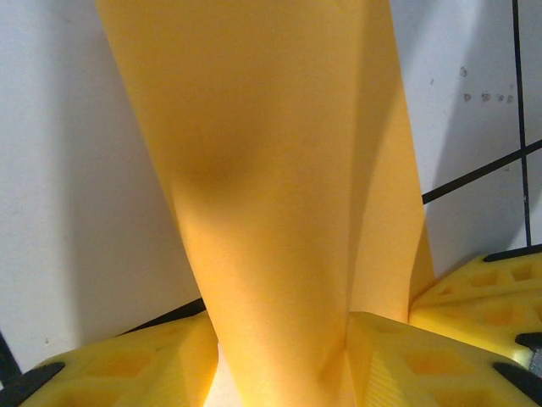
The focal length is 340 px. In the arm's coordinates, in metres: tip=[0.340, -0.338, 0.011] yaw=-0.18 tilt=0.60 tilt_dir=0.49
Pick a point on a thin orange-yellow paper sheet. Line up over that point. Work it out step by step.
Thin orange-yellow paper sheet: pixel (269, 106)
Spot straight below the gripper: (274, 327)
Gap right in the image ≈ -0.004 m
Gap up in the image ≈ 0.060 m
Image right, in the arm's axes = (cos(yaw), sin(yaw)) = (cos(-0.18), sin(-0.18)) = (0.984, -0.179)
Image up, in the arm's axes = (-sin(yaw), cos(yaw)) = (0.179, 0.984)
Move = gap right * image right + gap up * image up = -0.004 * (0.984, -0.179) + 0.060 * (0.179, 0.984) = (0.007, 0.060) m
Target = tip + move = (0.340, -0.338) + (0.007, 0.060) = (0.347, -0.278) m
Distance to move = sqrt(0.007^2 + 0.060^2) = 0.060 m
Lined up to begin with (within 0.02 m)? 0.060 >= 0.02, so no
